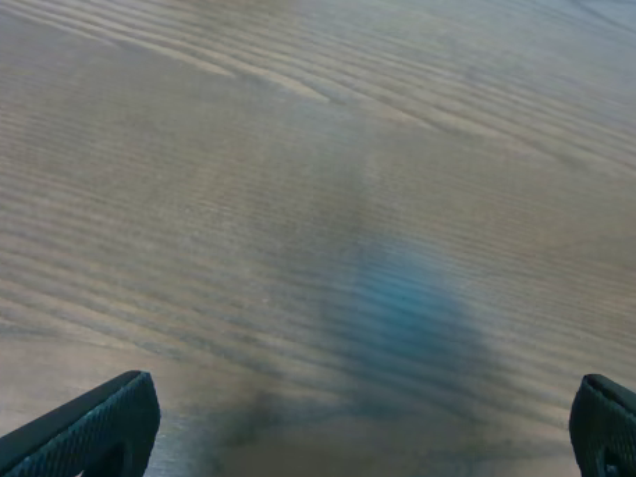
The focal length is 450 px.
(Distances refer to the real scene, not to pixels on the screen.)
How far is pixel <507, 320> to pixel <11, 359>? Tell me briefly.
Just about 219mm.

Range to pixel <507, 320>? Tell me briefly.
The depth is 222mm.

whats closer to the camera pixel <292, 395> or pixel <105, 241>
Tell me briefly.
That would be pixel <292, 395>.

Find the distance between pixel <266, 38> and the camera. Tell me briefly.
321mm from the camera.

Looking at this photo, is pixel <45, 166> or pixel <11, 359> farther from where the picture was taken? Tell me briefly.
Pixel <45, 166>.

